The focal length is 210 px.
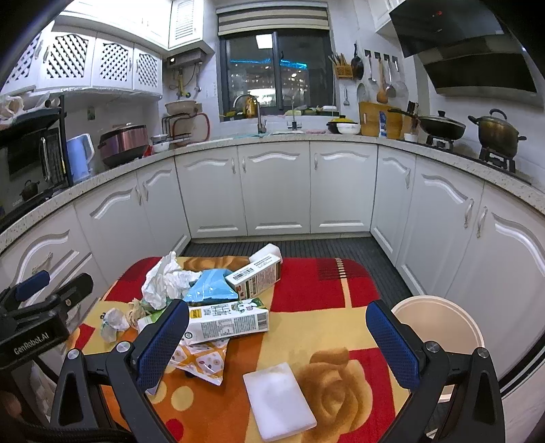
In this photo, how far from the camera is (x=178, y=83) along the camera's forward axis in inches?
53.55

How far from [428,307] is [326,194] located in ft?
3.57

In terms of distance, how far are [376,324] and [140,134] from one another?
4.418 feet

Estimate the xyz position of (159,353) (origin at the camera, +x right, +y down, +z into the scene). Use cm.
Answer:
(-4.8, 4.7, 7.0)

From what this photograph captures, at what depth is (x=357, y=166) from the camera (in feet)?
4.10

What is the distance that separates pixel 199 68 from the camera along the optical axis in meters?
1.32

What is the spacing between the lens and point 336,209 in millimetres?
1416

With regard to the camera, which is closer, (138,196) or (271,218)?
(138,196)

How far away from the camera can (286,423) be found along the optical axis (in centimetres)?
15.0

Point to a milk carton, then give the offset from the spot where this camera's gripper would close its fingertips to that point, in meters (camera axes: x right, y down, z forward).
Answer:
[227, 320], offset (-0.063, 0.066, 0.127)

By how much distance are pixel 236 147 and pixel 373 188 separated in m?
0.96

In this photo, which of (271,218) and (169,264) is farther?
(271,218)

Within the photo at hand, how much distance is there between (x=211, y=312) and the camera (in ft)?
0.87

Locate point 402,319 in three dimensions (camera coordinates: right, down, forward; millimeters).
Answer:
(300, 182, 401)

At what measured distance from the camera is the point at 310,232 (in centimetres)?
150.9

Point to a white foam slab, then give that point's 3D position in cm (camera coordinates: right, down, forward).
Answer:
(279, 400), at (0.5, 16.6, 17.6)

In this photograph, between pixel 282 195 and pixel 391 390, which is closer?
pixel 391 390

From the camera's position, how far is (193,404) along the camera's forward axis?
188mm

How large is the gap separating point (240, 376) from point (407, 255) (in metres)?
1.05
